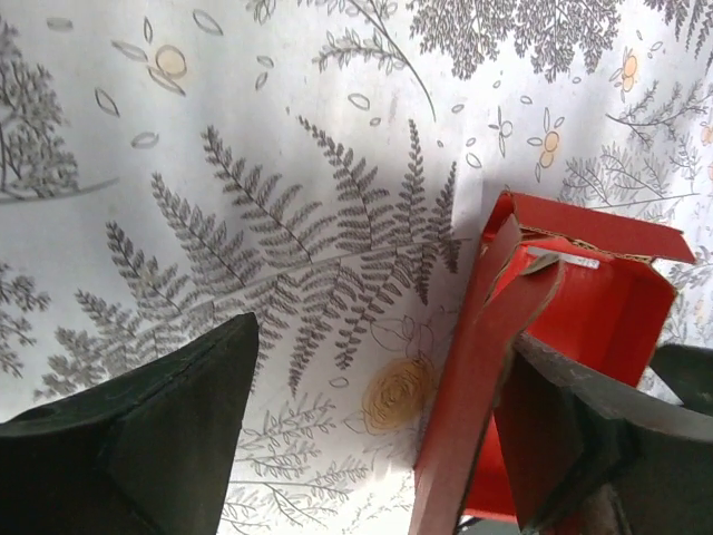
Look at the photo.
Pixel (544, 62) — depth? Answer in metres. 0.196 m.
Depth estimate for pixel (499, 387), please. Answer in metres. 0.129 m.
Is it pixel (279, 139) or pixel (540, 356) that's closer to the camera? Pixel (540, 356).
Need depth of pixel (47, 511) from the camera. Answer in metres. 0.059 m.
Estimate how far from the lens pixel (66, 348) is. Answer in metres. 0.138 m.
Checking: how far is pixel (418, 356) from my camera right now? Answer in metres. 0.217 m.
